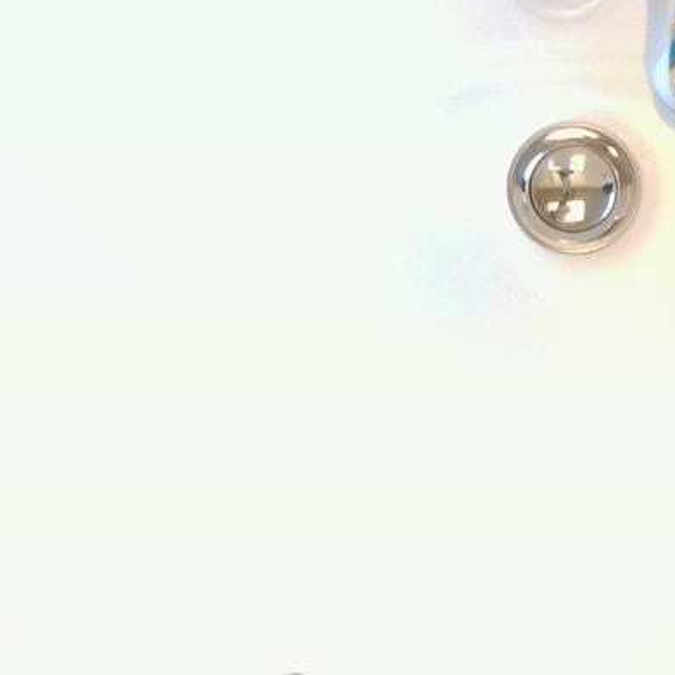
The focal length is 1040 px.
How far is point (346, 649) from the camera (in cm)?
43.6
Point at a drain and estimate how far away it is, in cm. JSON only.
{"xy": [575, 189], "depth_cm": 44.6}
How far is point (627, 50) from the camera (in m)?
0.45
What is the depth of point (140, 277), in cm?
45.1
